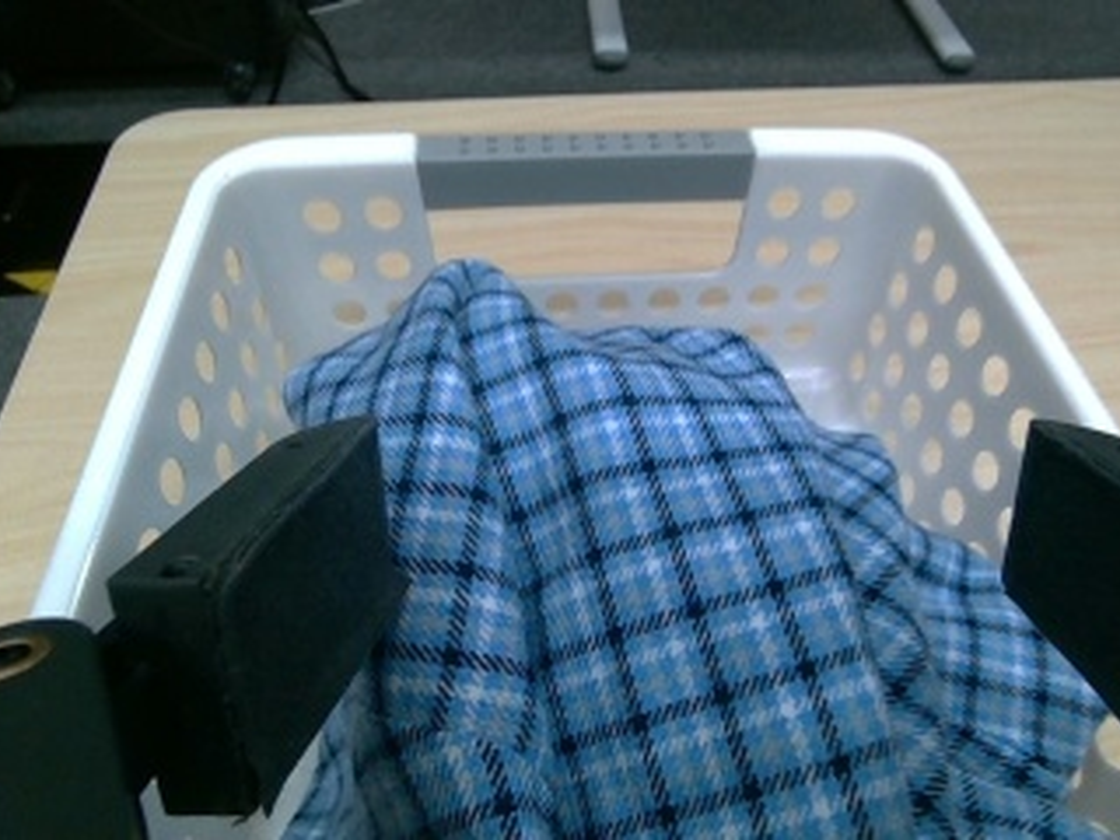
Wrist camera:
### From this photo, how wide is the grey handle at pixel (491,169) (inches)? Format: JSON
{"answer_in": 0.6}

